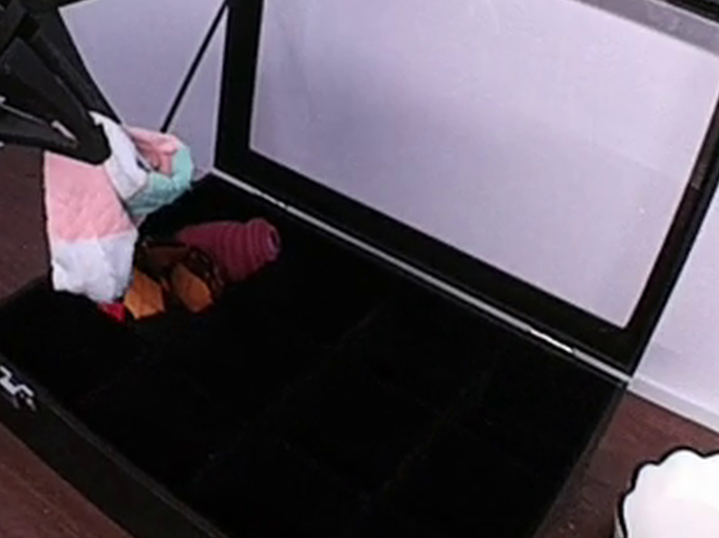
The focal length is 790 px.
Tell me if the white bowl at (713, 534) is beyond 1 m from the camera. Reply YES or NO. NO
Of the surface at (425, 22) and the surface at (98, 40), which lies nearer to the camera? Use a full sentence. Checking the surface at (425, 22) against the surface at (98, 40), the one with less depth is the surface at (425, 22).
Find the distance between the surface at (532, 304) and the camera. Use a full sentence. The z-distance from the camera to the surface at (532, 304) is 0.52 m.
